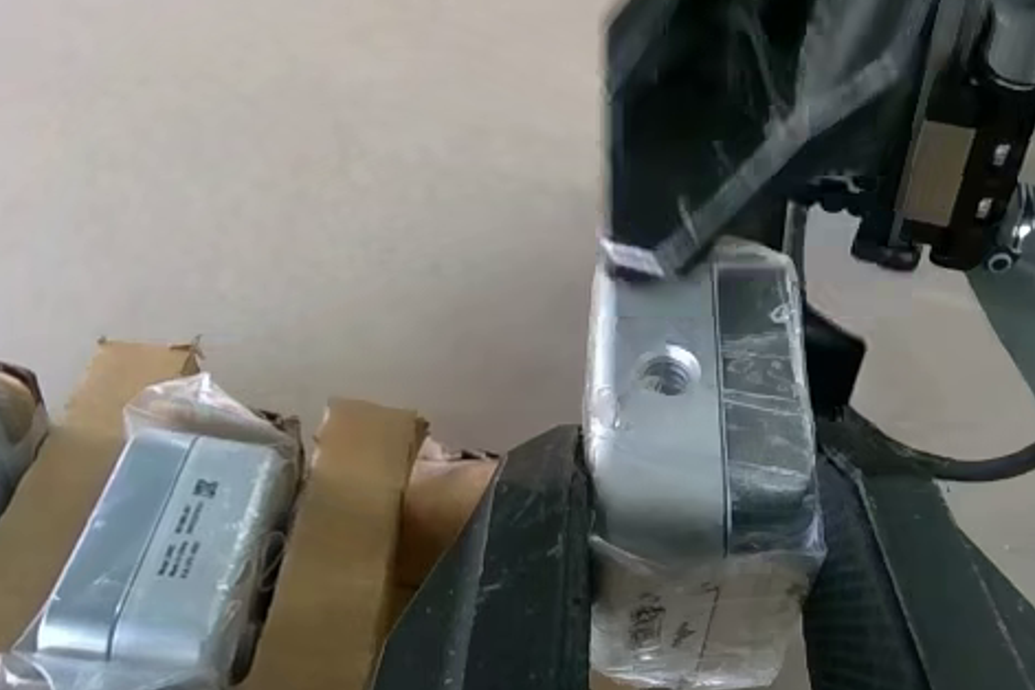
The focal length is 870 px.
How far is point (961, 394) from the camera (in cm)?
27.6
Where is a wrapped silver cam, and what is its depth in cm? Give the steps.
Position in the image: (695, 453)
Endpoints: (589, 470), (815, 462)
Span in the image = sqrt((815 - 589)^2 + (470 - 462)^2) = 226 px
Real span ≈ 2.1 cm
Depth = focal length * real span / span in the image = 870 * 2.1 / 226 = 8.1 cm
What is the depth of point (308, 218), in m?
0.248
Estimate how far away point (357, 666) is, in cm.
12.9
